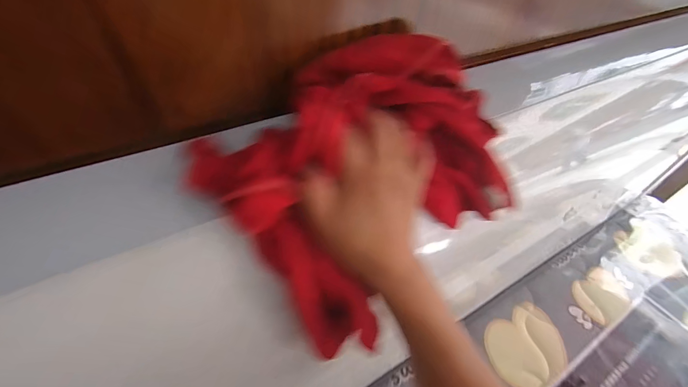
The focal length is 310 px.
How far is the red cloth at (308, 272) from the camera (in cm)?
26.5
